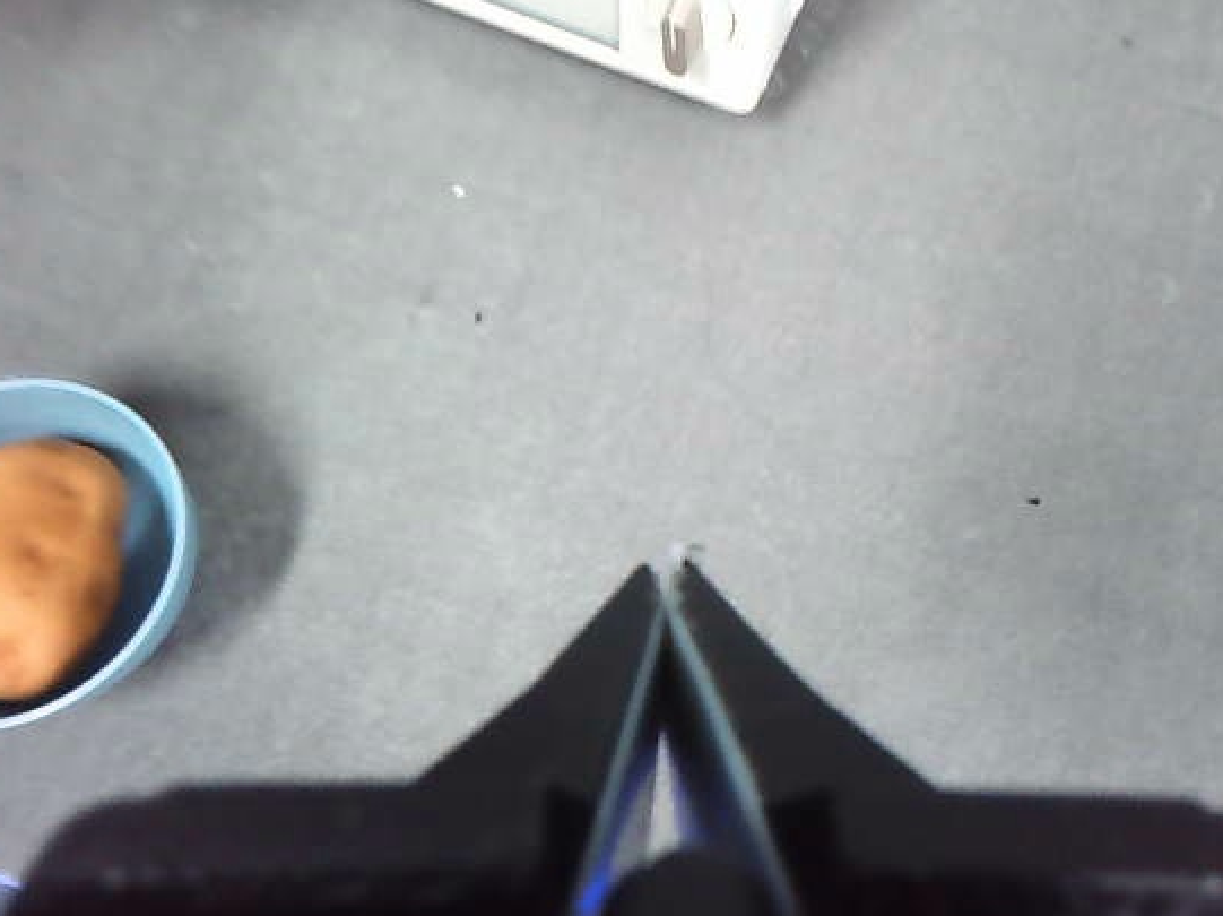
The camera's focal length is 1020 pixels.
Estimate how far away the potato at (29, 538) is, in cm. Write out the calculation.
Physical size ≈ 8.7 cm
Edge pixels: (25, 698), (32, 442)
Size in pixels = √((32 - 25)² + (698 - 442)²) = 256 px
Depth = focal length × physical size / size in pixels = 1020 × 8.7 / 256 = 34.7 cm
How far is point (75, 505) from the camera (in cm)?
35.5
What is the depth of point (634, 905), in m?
0.081
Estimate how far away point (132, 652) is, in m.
0.331
